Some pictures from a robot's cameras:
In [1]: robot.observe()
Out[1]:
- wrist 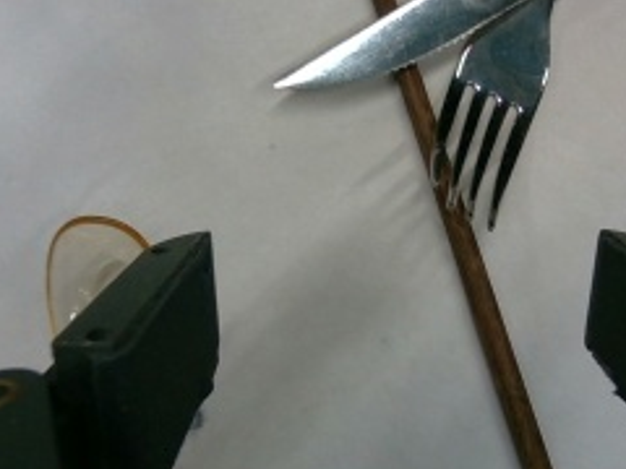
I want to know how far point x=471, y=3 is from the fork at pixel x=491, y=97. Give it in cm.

Estimated: 2.5 cm.

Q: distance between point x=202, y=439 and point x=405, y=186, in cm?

Straight line: 8.0 cm.

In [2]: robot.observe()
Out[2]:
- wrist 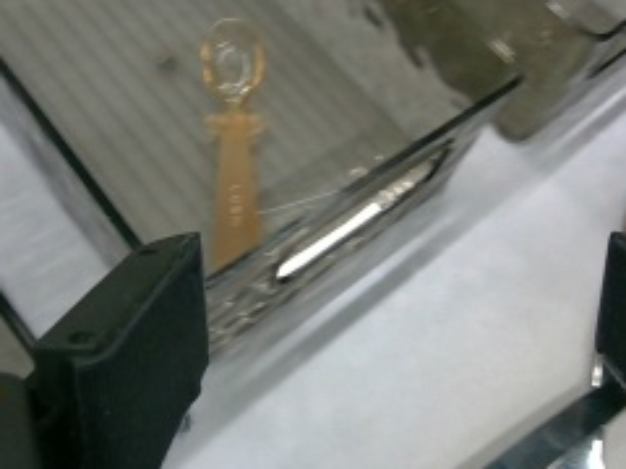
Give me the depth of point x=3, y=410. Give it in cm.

That's 6.3 cm.

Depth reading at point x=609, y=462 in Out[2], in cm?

Close to 21.9 cm.

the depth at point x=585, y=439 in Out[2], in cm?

Estimated at 21.6 cm.

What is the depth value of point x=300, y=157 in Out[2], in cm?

About 26.4 cm.

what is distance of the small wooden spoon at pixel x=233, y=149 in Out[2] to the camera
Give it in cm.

Around 25.5 cm.

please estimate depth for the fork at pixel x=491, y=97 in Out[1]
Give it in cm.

It's 14.7 cm away.

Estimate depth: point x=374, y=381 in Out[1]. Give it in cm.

The camera is 14.1 cm from point x=374, y=381 in Out[1].

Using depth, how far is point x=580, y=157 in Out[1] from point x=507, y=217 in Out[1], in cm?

That's roughly 2.7 cm.

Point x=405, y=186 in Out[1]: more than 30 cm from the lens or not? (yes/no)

No

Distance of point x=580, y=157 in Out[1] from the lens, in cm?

14.7 cm, roughly.

